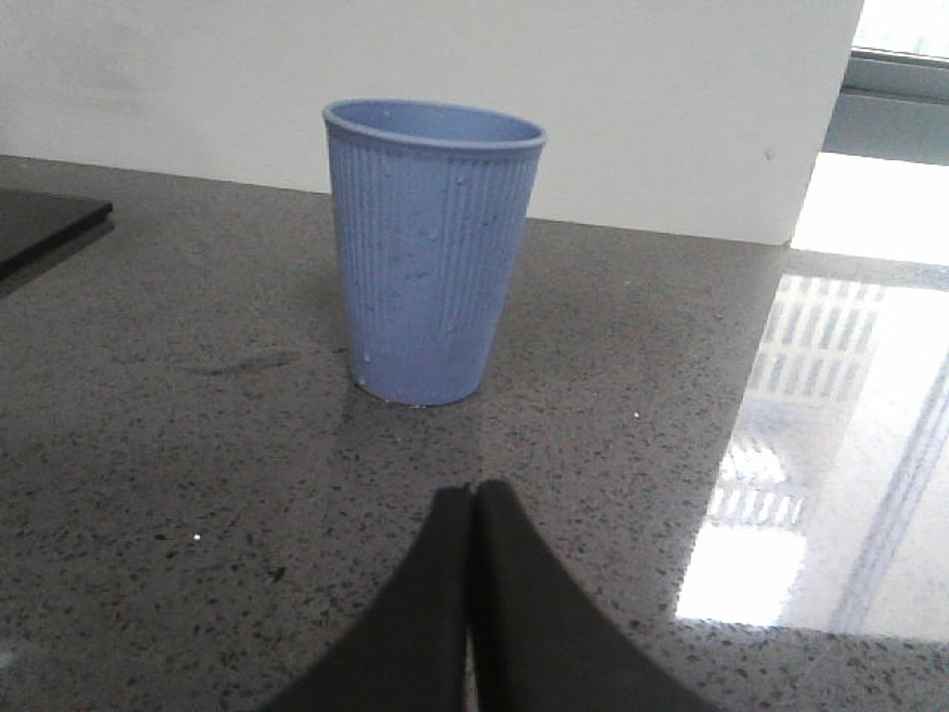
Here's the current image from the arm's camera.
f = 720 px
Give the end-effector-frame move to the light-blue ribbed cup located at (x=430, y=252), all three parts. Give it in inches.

0.6 left, 0.4 up, 5.8 forward

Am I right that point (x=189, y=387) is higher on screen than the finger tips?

yes

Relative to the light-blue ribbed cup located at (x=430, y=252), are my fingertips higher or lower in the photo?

lower

